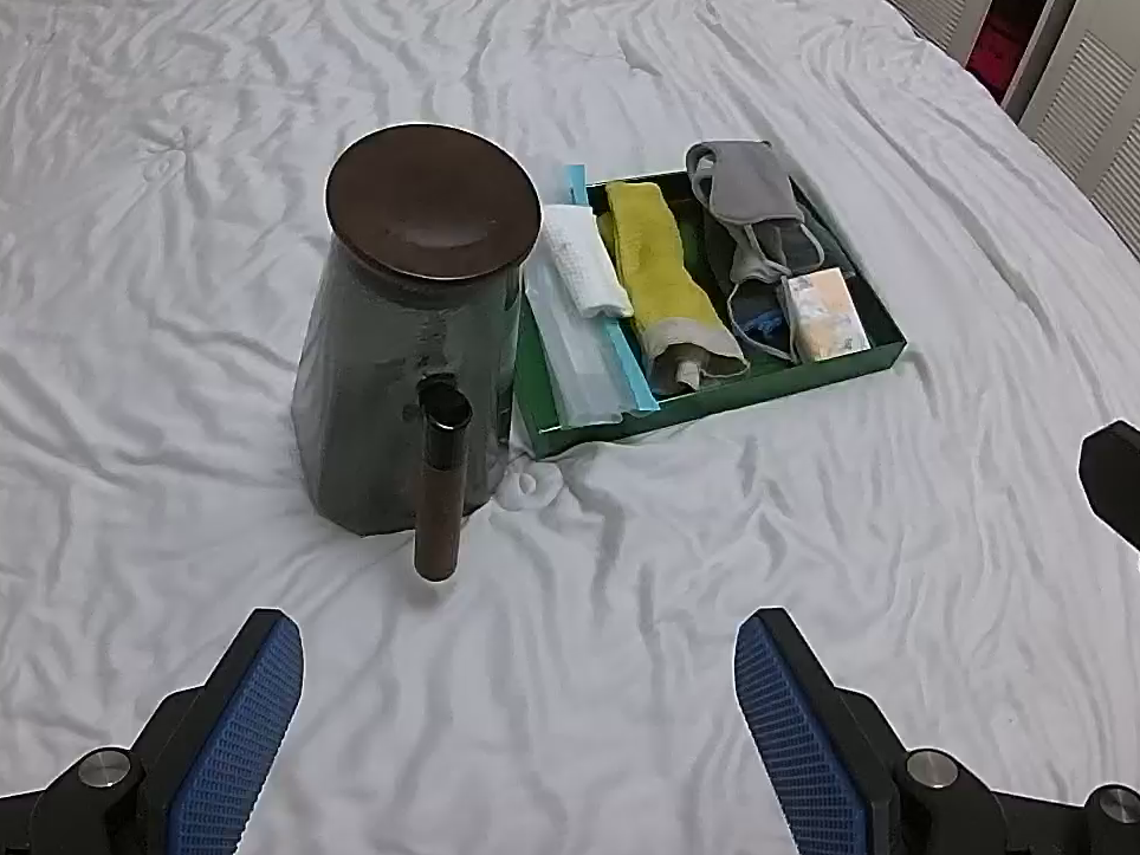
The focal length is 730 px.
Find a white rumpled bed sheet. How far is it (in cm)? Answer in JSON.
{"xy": [59, 299], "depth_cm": 52.8}
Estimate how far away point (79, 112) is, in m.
0.688
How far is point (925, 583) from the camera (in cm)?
41.3
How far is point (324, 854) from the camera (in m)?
0.330
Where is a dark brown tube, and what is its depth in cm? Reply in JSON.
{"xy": [440, 494], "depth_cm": 32.9}
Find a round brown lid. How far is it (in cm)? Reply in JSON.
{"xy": [433, 202], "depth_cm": 27.8}
